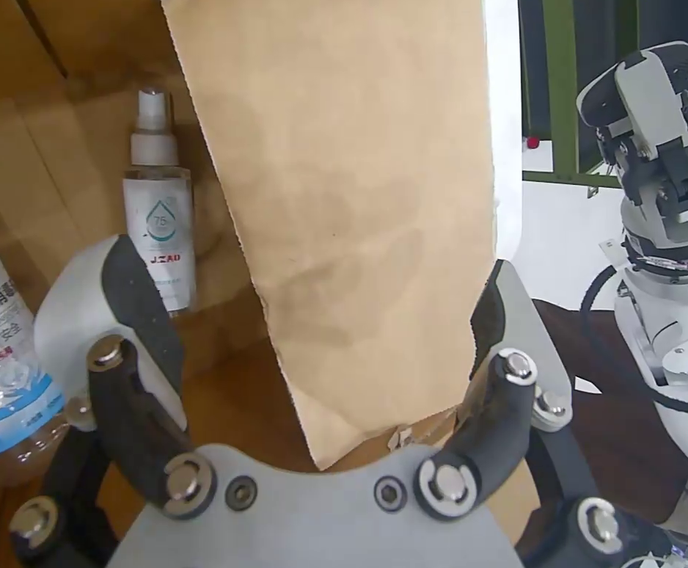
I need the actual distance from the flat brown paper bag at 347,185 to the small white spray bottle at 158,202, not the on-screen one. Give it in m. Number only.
0.123
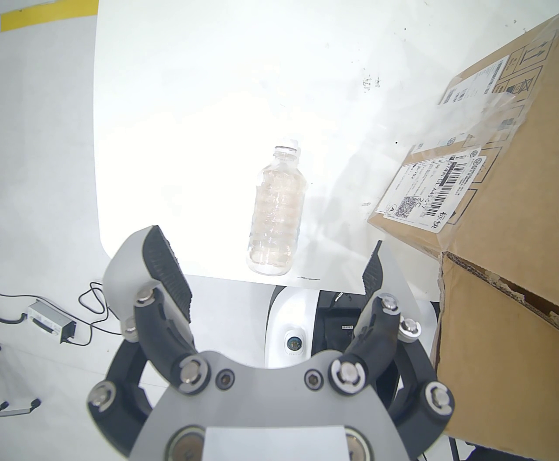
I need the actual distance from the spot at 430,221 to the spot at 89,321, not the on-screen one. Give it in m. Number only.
1.578
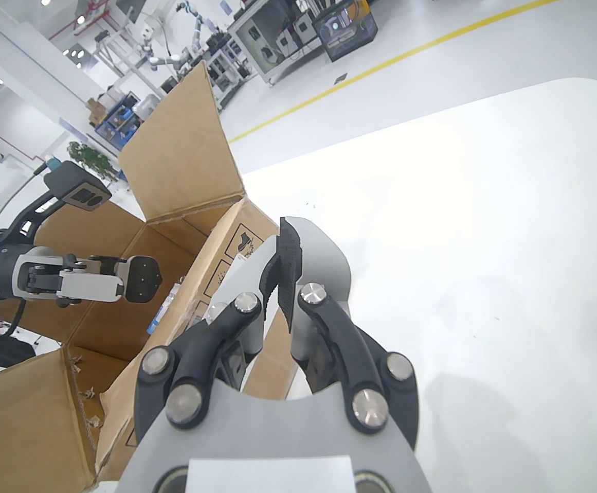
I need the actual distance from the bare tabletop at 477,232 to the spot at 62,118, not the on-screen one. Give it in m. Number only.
6.787
